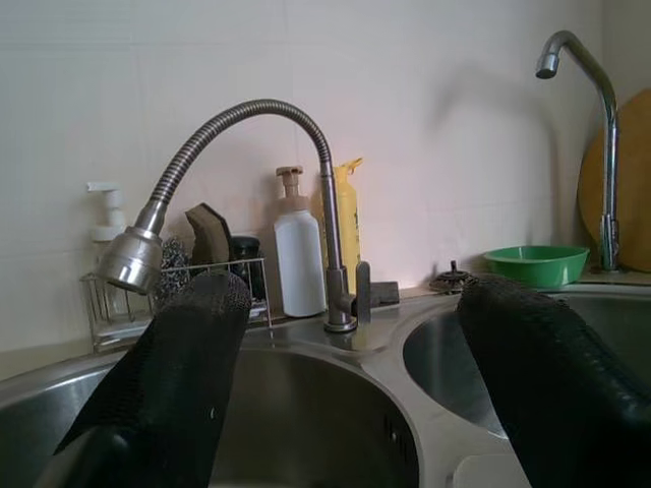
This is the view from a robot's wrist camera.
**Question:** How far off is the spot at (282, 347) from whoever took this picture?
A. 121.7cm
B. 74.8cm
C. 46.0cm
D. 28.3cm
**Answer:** C

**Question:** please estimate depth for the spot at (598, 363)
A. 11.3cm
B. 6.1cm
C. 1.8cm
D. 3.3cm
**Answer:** B

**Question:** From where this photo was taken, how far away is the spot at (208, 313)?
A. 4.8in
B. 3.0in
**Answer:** B

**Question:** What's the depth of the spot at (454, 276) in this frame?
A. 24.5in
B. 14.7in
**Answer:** A

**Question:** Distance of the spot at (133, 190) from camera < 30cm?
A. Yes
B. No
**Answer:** B

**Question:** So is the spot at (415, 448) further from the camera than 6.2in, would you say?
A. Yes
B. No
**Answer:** A

